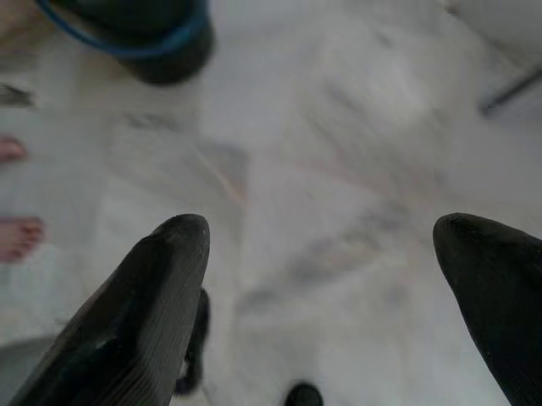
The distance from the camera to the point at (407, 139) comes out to seven hundred fifty-three millimetres.
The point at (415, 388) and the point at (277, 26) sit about eight hundred twelve millimetres from each other.
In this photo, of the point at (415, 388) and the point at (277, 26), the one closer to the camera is the point at (415, 388).
